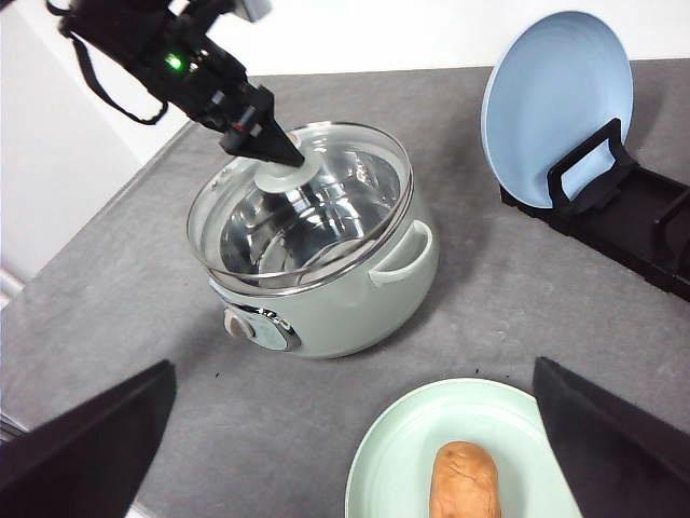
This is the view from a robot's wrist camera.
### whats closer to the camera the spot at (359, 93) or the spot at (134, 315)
the spot at (134, 315)

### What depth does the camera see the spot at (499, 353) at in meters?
approx. 0.478 meters

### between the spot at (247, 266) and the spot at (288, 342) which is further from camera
the spot at (247, 266)

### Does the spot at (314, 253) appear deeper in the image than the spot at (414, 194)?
yes

